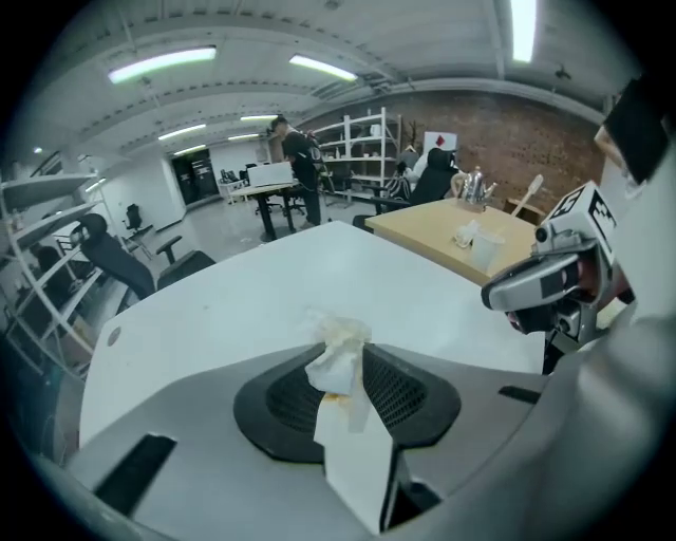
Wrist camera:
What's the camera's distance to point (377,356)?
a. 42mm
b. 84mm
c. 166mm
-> b
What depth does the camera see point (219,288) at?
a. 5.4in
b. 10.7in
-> b
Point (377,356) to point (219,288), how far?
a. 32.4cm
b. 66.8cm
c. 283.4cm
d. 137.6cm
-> a
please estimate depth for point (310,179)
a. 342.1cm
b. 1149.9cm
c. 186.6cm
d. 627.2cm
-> c
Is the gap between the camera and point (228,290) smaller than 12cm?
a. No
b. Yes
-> a
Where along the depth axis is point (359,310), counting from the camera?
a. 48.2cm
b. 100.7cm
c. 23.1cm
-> c
